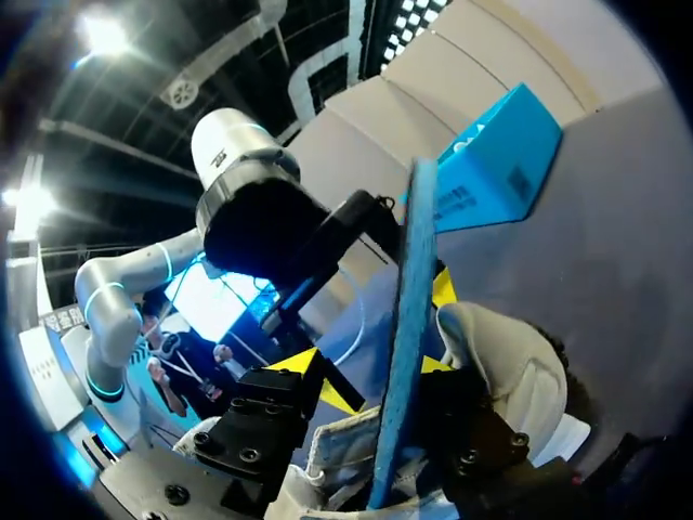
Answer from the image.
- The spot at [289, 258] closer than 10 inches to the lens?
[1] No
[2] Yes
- 2
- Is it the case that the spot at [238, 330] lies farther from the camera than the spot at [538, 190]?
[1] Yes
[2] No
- 1
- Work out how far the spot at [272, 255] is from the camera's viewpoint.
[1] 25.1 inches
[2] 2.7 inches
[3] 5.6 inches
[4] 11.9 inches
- 3
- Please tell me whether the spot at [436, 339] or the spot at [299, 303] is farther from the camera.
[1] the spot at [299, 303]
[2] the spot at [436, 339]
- 2
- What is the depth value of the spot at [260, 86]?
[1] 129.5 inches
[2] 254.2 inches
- 1
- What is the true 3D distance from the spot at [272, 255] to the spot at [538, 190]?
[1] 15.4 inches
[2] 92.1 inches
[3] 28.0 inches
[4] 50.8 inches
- 1
